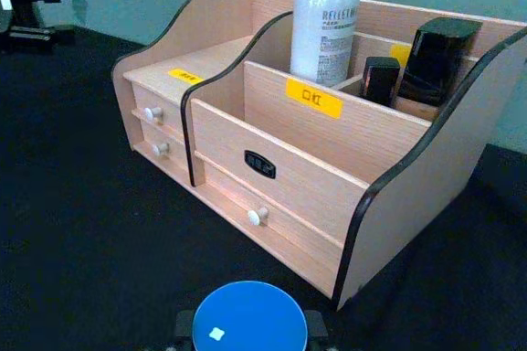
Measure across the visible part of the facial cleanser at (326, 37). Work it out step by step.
Actual span ≈ 4.2 cm
Opposite edges: (293, 35), (352, 39)
Span in the image = sqrt((352 - 293)^2 + (39 - 35)^2) = 59 px
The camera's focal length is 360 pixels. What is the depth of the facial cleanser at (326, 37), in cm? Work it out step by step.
Depth = focal length * actual span / span in the image = 360 * 4.2 / 59 = 25.6 cm
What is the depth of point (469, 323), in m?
0.22
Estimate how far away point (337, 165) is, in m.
0.27
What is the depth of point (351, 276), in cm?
21.5
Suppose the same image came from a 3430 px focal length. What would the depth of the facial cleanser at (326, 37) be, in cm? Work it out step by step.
Depth = focal length * actual span / span in the image = 3430 * 4.2 / 59 = 244.2 cm
